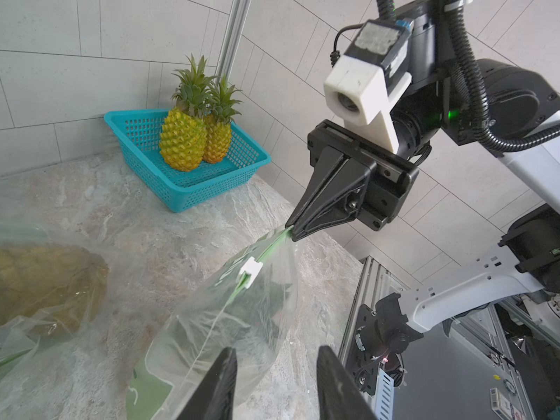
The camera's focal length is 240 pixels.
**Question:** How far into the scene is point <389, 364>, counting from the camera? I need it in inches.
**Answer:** 20.0 inches

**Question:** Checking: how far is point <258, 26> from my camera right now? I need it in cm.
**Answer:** 67.6 centimetres

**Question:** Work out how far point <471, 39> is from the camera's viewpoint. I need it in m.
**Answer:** 0.519 metres

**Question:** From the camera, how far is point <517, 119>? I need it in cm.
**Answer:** 21.6 centimetres

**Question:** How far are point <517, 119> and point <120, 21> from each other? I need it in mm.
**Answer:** 632 millimetres

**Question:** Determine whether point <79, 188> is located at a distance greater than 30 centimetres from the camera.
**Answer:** yes

